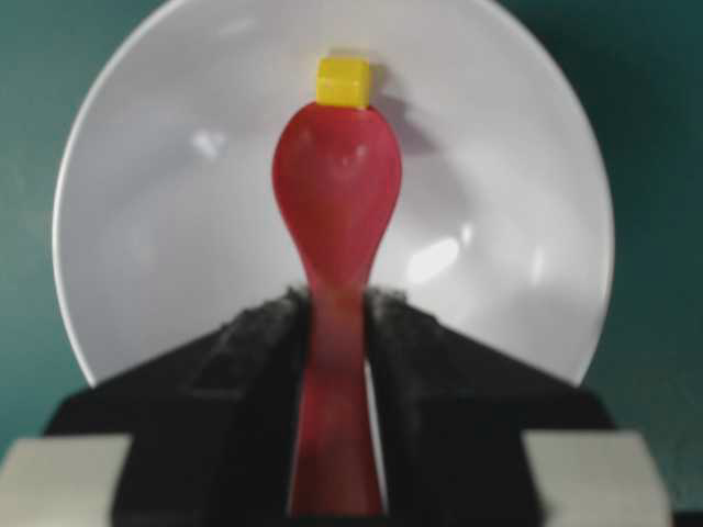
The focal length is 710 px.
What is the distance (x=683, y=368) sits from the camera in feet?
0.756

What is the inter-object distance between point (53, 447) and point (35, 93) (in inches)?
8.91

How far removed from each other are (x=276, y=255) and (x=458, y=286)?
0.197 ft

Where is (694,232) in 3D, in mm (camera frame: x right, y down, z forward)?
(110, -13, 226)

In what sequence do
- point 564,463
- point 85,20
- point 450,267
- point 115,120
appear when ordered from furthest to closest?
point 85,20, point 450,267, point 115,120, point 564,463

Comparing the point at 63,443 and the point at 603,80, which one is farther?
the point at 603,80

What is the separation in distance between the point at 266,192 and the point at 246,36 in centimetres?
5.5

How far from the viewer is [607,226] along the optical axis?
0.168m

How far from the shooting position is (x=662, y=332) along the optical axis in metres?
0.231

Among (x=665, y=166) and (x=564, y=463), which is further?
(x=665, y=166)

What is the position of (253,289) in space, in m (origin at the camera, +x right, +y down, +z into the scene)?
(-0.031, 0.005, 0.235)

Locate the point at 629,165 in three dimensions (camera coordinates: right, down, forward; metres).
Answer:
(0.091, -0.035, 0.229)

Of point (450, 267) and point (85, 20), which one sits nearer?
point (450, 267)

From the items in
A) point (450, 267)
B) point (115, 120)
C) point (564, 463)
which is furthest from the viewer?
point (450, 267)

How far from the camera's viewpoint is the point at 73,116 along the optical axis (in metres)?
0.264

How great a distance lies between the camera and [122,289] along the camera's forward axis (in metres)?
0.212

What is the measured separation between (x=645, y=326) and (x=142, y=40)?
17.5 cm

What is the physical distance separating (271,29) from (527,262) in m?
0.094

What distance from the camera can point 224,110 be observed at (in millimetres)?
208

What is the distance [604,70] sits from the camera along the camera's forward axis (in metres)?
0.227

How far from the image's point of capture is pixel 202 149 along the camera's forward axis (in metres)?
0.215

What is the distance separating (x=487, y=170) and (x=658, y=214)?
0.065m

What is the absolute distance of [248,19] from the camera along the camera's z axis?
184mm
